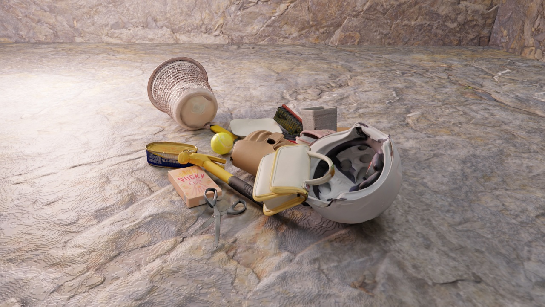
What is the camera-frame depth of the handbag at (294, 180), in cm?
83.7
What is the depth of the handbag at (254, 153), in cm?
103.4
